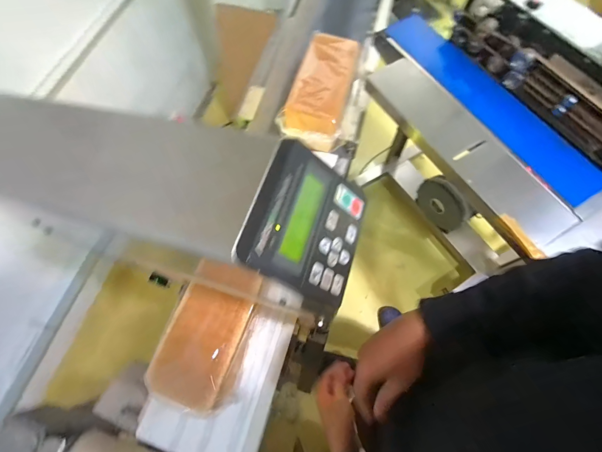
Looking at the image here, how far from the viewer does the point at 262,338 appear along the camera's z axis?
0.645 meters

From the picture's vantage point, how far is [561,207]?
68.5 centimetres

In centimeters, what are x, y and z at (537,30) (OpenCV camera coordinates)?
(59.0, -48.7, 73.1)

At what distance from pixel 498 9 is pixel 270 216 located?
3.010ft

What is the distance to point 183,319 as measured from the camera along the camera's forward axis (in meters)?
0.558

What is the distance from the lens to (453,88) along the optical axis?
3.046ft

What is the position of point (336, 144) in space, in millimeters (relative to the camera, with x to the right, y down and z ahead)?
(103, -234, 840)

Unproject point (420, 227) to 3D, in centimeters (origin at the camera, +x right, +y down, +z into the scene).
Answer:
(59.6, 1.0, 146.2)

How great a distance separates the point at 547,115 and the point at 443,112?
0.255 m

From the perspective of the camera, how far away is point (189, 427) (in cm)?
57.1

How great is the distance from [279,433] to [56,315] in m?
1.003

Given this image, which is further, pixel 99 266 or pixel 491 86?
pixel 99 266

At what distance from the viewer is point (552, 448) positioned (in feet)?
0.862

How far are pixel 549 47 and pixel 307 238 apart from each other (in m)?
0.855

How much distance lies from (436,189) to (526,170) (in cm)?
48.6

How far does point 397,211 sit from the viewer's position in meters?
1.486

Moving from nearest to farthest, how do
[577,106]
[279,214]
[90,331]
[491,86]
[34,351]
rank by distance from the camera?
[279,214]
[577,106]
[491,86]
[34,351]
[90,331]

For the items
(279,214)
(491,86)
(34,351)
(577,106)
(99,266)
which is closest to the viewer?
(279,214)

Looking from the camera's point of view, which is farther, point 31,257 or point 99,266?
point 99,266

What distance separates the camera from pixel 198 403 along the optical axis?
500 millimetres

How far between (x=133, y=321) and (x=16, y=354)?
395 millimetres

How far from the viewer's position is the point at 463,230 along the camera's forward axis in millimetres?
1309

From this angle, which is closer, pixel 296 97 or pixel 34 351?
pixel 296 97
